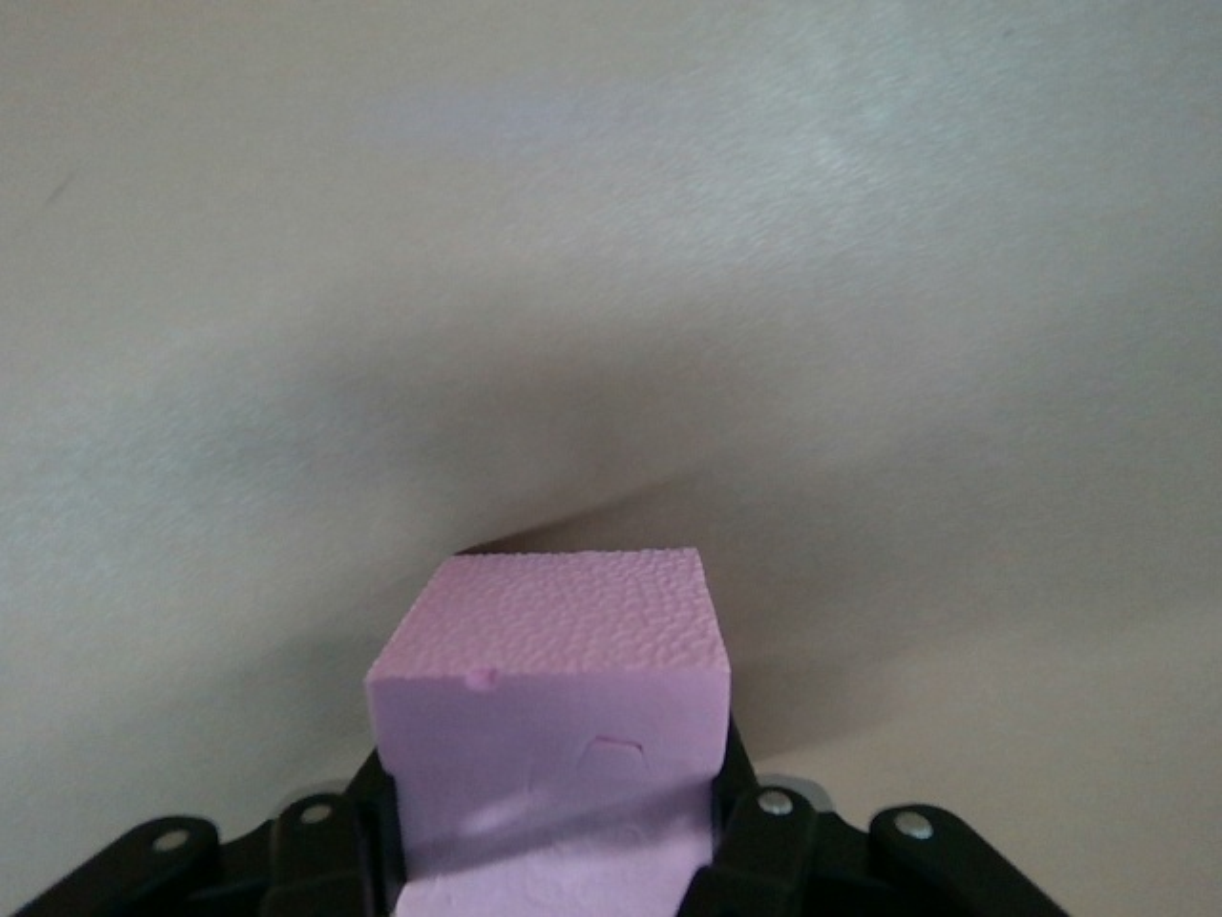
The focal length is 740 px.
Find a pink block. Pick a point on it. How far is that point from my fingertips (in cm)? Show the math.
Where the fingertips would meet: at (567, 730), depth: about 16.4 cm
Pink block: at (548, 688), depth: about 11.8 cm
Forward = object depth - fingertip depth = 11.8 - 16.4 = -4.6 cm
Right of the fingertips: about 0.0 cm
Down from the fingertips: about -2.4 cm
Straight-line distance = sqrt(forward^2 + right^2 + down^2) = sqrt((-4.6)^2 + 0.0^2 + (-2.4)^2) = 5.2 cm
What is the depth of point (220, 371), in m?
0.165
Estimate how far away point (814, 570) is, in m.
0.170
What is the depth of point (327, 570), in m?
0.176
